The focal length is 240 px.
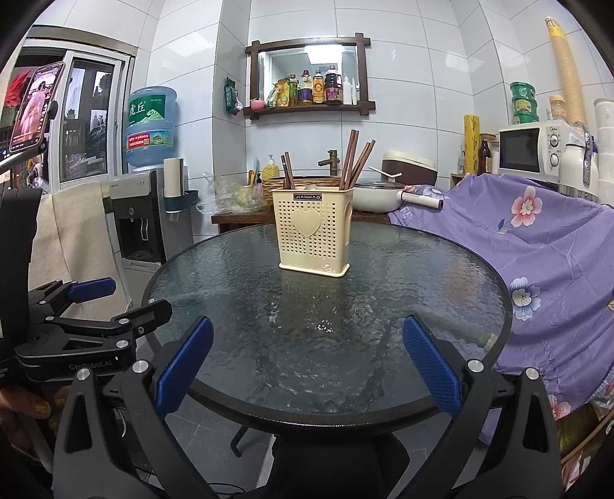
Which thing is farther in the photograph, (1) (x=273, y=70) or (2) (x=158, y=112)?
(1) (x=273, y=70)

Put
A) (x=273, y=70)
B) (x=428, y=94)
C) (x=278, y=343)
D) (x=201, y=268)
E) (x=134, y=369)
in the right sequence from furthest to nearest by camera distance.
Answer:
(x=273, y=70), (x=428, y=94), (x=201, y=268), (x=278, y=343), (x=134, y=369)

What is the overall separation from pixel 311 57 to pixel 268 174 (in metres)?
0.820

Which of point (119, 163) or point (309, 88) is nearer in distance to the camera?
point (119, 163)

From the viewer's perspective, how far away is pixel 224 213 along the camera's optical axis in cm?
106.6

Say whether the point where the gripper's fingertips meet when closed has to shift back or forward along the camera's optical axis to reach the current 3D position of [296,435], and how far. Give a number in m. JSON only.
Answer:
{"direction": "forward", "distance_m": 0.029}

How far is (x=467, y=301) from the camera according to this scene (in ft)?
1.059

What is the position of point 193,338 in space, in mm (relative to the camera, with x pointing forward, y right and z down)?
(92, -51, 41)

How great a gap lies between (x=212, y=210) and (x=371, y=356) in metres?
1.003

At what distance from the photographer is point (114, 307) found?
894 mm

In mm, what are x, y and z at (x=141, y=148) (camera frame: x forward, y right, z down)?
(797, -736, -442)

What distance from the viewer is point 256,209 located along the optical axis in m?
1.070

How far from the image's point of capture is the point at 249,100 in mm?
1236

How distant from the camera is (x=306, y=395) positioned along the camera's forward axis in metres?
0.194

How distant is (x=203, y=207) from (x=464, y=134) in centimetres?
147.4

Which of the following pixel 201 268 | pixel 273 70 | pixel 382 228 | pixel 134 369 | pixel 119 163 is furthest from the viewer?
pixel 273 70

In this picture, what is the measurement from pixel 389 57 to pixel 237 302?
1557mm

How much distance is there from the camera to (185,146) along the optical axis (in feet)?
3.298

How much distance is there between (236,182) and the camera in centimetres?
129.0

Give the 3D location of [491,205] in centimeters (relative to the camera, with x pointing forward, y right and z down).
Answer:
(76.0, 77.6, -18.0)

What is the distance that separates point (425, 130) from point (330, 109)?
581 mm

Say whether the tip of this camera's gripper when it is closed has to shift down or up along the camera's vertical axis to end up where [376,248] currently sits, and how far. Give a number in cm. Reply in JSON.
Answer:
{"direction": "up", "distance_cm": 3.4}

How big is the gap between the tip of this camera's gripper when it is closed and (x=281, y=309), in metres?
0.220

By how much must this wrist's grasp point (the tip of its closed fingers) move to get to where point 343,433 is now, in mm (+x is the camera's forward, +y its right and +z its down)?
(26, 30, 123)

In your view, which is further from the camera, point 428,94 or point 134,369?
point 428,94

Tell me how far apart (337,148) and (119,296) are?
58.41 inches

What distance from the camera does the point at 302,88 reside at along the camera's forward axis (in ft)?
3.679
